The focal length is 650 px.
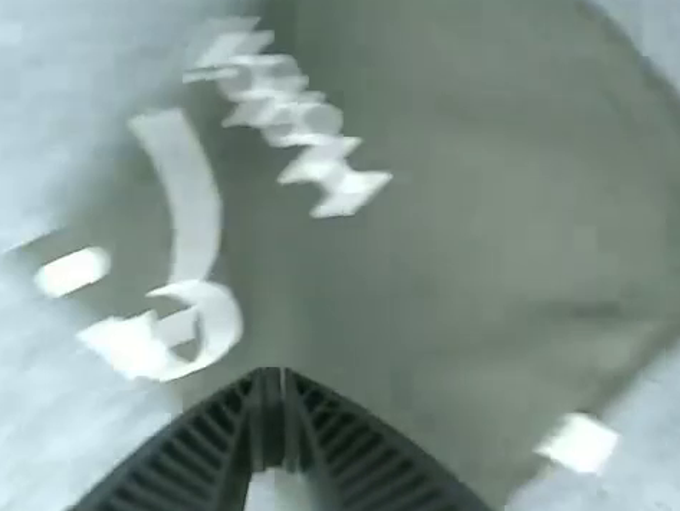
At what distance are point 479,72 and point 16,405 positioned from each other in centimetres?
17.0

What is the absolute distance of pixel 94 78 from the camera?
0.174 meters

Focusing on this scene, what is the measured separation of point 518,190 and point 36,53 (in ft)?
0.445

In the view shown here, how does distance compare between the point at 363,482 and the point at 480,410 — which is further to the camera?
the point at 480,410

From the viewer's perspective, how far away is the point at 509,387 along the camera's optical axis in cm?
20.2

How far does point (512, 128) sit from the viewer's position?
180 millimetres

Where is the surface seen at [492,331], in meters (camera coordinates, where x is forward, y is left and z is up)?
(0.196, -0.045, -0.023)

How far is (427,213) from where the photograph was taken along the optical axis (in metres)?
0.187

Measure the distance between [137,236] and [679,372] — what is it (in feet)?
0.546

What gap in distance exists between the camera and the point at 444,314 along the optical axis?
19.5 cm

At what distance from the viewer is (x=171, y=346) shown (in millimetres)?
197

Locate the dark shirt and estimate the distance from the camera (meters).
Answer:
(480,218), 0.187 meters

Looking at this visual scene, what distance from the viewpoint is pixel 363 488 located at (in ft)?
0.319

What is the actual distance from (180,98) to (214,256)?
0.045 metres

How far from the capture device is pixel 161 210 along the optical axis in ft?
0.607

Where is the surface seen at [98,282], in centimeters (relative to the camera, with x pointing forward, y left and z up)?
(19.1, 7.2, -0.8)

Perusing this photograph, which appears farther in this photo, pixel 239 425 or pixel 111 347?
pixel 111 347
